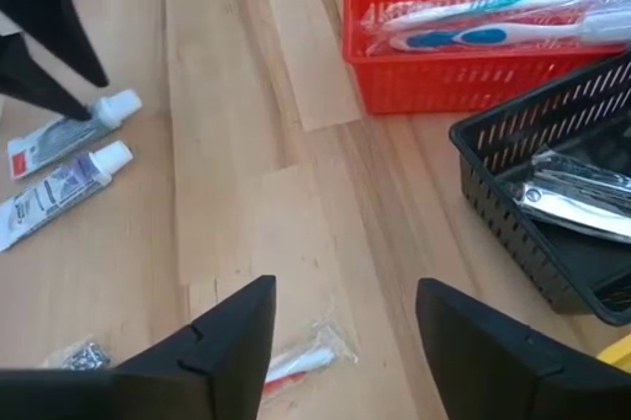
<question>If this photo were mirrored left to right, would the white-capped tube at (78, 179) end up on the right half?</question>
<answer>Yes</answer>
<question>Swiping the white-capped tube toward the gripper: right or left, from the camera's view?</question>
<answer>Right</answer>
